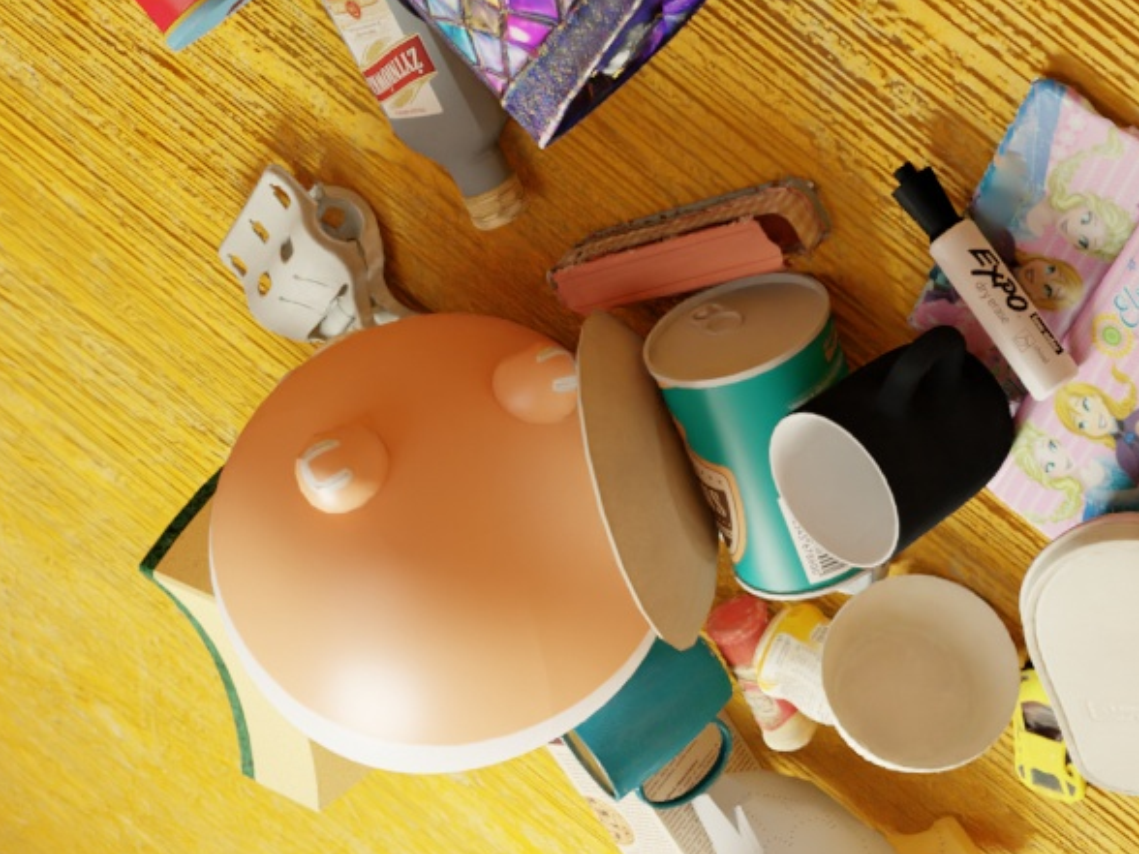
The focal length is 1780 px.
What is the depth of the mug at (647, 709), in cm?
114.7
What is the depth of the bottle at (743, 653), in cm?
116.0
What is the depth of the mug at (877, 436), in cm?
85.6
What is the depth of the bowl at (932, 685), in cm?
102.9
